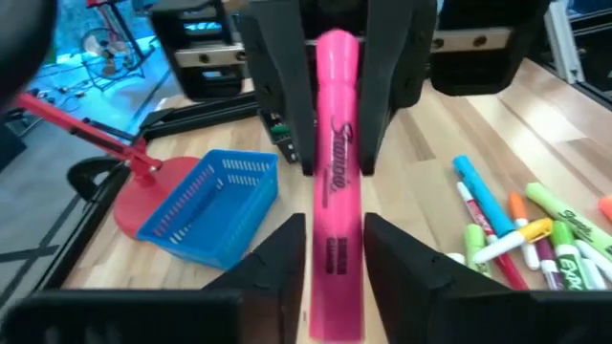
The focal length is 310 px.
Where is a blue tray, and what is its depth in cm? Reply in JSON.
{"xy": [203, 225], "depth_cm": 39.9}
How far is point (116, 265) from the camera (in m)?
0.385
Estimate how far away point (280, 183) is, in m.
0.432
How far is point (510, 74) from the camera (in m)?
0.159
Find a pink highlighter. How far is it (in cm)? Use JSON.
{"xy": [337, 300], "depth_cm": 9.6}
